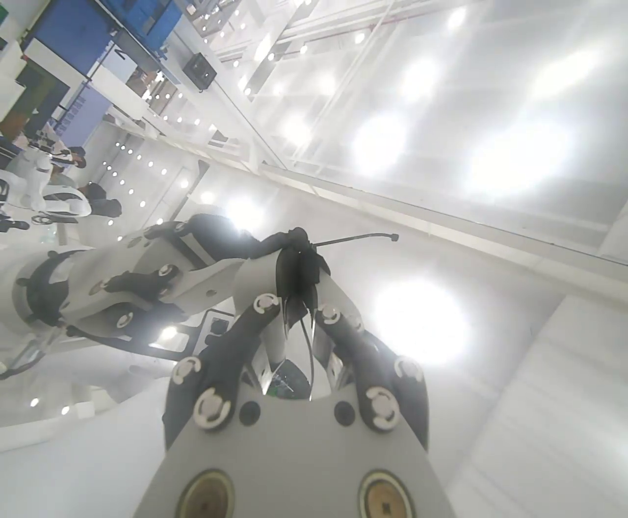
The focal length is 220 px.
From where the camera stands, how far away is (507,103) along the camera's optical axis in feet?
7.54

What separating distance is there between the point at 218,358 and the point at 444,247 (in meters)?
2.62

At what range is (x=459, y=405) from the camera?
1.69 m

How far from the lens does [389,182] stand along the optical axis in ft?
8.64

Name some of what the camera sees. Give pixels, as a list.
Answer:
- thin black plastic zip tie (394, 237)

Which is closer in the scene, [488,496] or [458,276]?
[488,496]

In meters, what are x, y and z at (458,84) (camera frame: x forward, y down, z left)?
(2.790, -2.200, -1.999)

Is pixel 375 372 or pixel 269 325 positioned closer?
pixel 375 372

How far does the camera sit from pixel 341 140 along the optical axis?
10.880 ft

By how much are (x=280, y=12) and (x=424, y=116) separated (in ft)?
15.40

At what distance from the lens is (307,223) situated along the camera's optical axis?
3.34 meters

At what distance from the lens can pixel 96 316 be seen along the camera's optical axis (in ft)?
0.45

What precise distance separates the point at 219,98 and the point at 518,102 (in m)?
3.38

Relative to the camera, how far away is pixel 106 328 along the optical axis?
0.14 metres

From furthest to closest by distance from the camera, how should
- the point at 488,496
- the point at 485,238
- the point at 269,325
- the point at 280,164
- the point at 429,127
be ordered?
the point at 280,164, the point at 429,127, the point at 485,238, the point at 488,496, the point at 269,325

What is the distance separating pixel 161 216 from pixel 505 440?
6925 mm

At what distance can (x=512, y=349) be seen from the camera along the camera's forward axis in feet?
5.38

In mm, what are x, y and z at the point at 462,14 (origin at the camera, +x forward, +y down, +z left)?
(3227, -3580, -2365)
